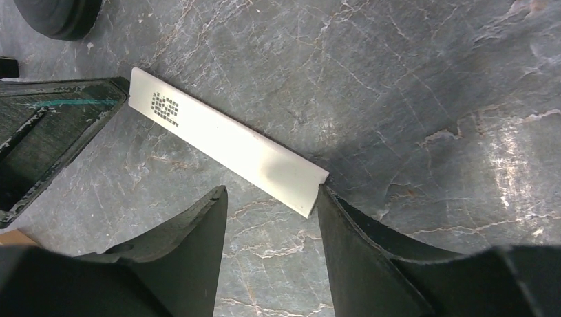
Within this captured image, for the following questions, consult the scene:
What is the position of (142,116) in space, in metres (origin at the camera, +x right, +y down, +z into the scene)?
(-0.100, -0.030, 0.213)

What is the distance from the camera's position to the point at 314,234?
162 mm

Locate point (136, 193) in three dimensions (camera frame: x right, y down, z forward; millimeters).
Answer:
(-116, 28, 237)

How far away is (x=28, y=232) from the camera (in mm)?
375

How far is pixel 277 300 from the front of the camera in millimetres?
186

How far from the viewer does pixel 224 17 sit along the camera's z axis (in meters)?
0.161

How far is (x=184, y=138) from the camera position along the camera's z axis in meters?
0.193

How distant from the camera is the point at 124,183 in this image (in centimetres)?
24.2

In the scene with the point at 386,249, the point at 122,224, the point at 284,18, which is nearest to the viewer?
the point at 386,249

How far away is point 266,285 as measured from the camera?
18.8cm

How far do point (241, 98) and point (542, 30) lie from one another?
0.129 m

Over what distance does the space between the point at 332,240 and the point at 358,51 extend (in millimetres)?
82

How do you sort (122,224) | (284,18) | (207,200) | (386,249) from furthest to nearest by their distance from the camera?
(122,224) → (284,18) → (207,200) → (386,249)

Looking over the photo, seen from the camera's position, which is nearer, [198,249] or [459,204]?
[198,249]

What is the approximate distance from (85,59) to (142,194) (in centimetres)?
11.8

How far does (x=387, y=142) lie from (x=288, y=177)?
5.5cm

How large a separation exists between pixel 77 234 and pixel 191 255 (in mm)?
295

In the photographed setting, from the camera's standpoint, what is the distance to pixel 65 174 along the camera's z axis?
0.291 metres

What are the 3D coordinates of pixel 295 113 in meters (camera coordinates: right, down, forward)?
(0.008, -0.023, 0.152)

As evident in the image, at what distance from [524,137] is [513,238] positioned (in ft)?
0.131

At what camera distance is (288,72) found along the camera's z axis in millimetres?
149

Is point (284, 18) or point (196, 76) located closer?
point (284, 18)

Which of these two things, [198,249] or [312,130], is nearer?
[198,249]
